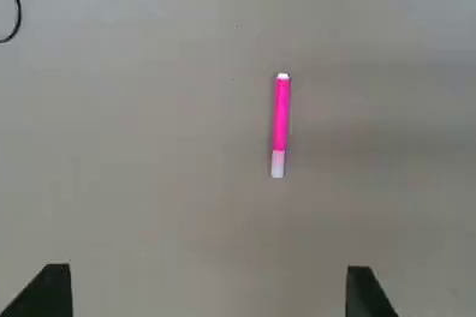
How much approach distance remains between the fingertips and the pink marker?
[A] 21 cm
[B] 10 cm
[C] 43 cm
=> C
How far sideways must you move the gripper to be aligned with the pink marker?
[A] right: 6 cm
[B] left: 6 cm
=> A
